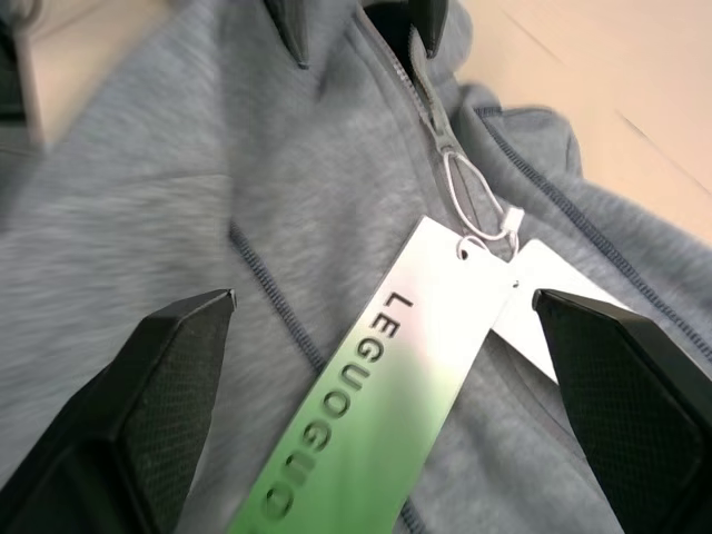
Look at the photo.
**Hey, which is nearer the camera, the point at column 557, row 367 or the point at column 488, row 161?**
point at column 557, row 367

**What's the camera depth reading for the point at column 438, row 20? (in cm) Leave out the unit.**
17.1

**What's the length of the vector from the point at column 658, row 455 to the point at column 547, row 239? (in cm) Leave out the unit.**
11.7

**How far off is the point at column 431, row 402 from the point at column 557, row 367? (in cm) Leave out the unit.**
4.7

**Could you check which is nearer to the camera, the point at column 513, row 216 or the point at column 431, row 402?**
point at column 431, row 402

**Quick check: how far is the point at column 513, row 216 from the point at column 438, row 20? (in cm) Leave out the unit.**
8.2

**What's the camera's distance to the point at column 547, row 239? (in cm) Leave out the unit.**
16.8

